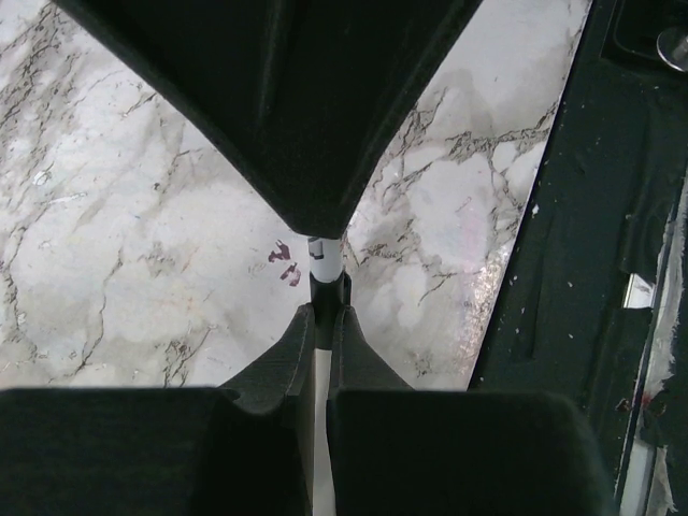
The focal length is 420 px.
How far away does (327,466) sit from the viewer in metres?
0.056

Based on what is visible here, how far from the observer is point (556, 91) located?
20.9 centimetres

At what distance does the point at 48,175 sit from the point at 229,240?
95mm

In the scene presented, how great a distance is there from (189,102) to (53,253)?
0.514ft

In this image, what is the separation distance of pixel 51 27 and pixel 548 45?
266mm

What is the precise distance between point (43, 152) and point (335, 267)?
17.2 cm

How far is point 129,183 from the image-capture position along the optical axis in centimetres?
19.6

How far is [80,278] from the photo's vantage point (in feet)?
0.595

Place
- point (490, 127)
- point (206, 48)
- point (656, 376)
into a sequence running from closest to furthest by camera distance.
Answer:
1. point (206, 48)
2. point (656, 376)
3. point (490, 127)

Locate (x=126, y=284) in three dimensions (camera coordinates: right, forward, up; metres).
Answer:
(-0.095, 0.181, -0.009)

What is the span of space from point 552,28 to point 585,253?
4.97 inches

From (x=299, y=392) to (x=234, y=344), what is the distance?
0.103 m

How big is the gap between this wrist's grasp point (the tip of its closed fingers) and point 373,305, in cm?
3.3

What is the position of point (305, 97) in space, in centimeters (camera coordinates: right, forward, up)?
(-0.7, 7.4, 2.9)

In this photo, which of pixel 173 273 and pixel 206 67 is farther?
pixel 173 273

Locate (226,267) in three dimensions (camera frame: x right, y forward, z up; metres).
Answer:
(-0.053, 0.182, -0.002)

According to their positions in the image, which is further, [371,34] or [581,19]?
[581,19]

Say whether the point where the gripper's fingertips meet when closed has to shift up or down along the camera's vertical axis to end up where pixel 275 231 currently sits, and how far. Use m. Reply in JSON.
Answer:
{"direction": "up", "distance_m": 0.033}

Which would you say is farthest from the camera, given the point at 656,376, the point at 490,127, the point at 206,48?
the point at 490,127

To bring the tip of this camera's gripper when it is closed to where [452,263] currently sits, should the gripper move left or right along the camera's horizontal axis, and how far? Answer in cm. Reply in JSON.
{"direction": "right", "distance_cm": 5.2}

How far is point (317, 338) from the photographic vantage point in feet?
0.441

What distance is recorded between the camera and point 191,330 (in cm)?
17.4

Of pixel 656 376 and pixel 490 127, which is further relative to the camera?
pixel 490 127

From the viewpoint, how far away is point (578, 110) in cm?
20.6

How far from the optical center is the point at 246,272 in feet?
0.596

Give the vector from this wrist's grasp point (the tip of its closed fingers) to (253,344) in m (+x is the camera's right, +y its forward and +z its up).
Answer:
(-0.032, 0.023, -0.014)

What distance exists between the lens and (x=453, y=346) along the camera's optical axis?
0.171 meters
